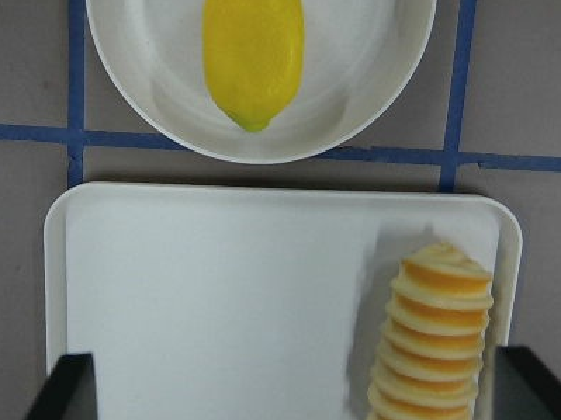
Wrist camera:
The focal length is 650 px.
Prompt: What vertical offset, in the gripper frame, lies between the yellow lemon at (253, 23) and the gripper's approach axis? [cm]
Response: up: 9

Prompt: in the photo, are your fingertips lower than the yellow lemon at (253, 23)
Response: yes

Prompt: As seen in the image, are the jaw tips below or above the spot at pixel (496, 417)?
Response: above

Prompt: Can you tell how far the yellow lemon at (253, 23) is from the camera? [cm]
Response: 33

